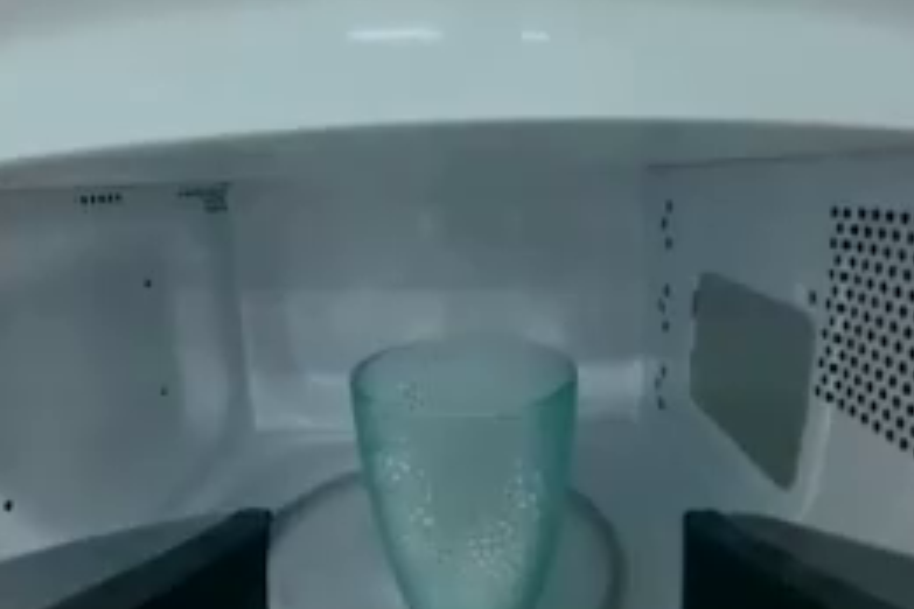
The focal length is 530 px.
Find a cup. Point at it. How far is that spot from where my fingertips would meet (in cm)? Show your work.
Where the fingertips would meet: at (509, 510), depth ≈ 11.0 cm
Cup: at (467, 491), depth ≈ 15.5 cm
Ahead = object depth - fingertip depth = 15.5 - 11.0 = 4.5 cm
Right of the fingertips ≈ -1.0 cm
Down from the fingertips ≈ 1.6 cm
Distance = √(ahead² + right² + down²) = √(4.5² + (-1.0)² + 1.6²) = 4.9 cm
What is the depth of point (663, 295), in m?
0.317
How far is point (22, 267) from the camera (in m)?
0.157
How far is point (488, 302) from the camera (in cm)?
34.2
